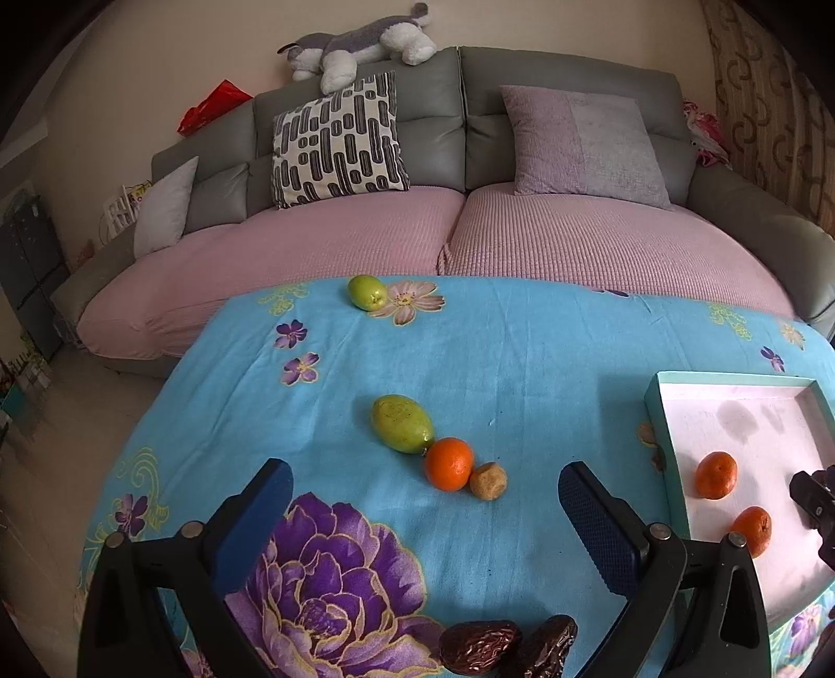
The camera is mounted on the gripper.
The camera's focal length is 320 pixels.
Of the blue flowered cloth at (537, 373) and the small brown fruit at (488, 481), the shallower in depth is the small brown fruit.
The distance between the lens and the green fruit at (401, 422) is 21.8cm.
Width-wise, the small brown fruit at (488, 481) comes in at 2.5cm.
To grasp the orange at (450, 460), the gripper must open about 3.1cm.
